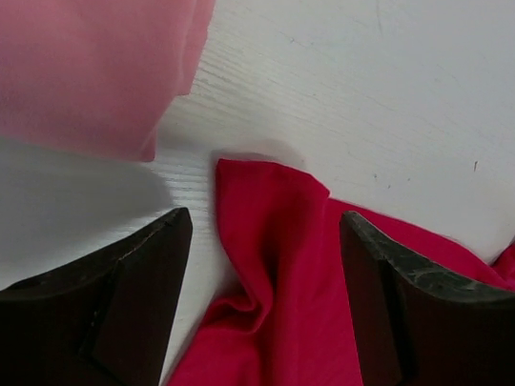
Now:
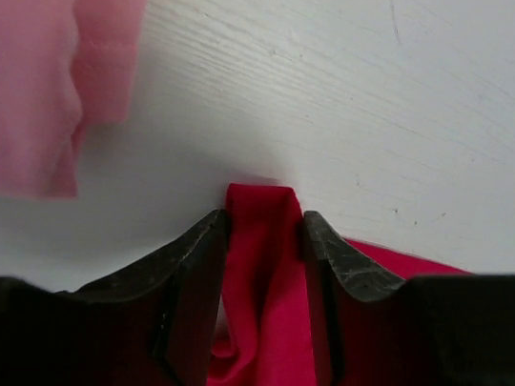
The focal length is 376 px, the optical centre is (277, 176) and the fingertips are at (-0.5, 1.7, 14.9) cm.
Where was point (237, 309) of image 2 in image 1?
[250, 271]
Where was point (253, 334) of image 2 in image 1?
[269, 291]
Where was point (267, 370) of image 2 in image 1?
[285, 326]
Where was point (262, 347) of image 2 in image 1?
[279, 303]
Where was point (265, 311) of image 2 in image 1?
[279, 272]
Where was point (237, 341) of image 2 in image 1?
[256, 298]
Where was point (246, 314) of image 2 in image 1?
[260, 276]
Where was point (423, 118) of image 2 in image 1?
[396, 97]
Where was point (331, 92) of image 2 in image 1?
[331, 74]
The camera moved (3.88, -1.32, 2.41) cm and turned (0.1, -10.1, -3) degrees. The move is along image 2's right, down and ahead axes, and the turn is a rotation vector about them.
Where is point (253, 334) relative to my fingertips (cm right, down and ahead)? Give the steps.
Match in image 1: (269, 291)
Lens distortion: small
With the camera's turn undone = (269, 291) rotated by (-0.1, 10.1, 3) degrees = (330, 294)
Parallax in x = 330 - 253 = 77 px
Pixels from centre = 330 - 277 = 53 px
Depth = (focal length * move right - pixels from centre * move ahead) / parallax = (376 * 3.88 - 53 * 2.41) / 77 = (1458.88 - 127.73) / 77 = 1331.15 / 77 = 17.3 cm
Right of the camera = (x - centre x) * depth / focal length = (253 - 277) * 17.3 / 376 = -1.1 cm
Down from the camera = (y - centre y) * depth / focal length = (334 - 176) * 17.3 / 376 = 7.3 cm
Offset = (right, down, depth) - fingertips = (-1.1, 7.3, 17.3) - (-0.5, 1.7, 14.9) = (-0.6, 5.6, 2.4) cm
Between the fingers? no
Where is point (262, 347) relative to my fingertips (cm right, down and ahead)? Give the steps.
Match in image 1: (279, 303)
Lens distortion: small
With the camera's turn undone = (279, 303) rotated by (-0.1, 10.1, 3) degrees = (339, 307)
Parallax in x = 339 - 262 = 77 px
Pixels from centre = 339 - 277 = 62 px
Depth = (focal length * move right - pixels from centre * move ahead) / parallax = (376 * 3.88 - 62 * 2.41) / 77 = (1458.88 - 149.42) / 77 = 1309.46 / 77 = 17.0 cm
Right of the camera = (x - centre x) * depth / focal length = (262 - 277) * 17.0 / 376 = -0.7 cm
Down from the camera = (y - centre y) * depth / focal length = (347 - 176) * 17.0 / 376 = 7.7 cm
Offset = (right, down, depth) - fingertips = (-0.7, 7.7, 17.0) - (-0.5, 1.7, 14.9) = (-0.2, 6.0, 2.1) cm
Between the fingers? no
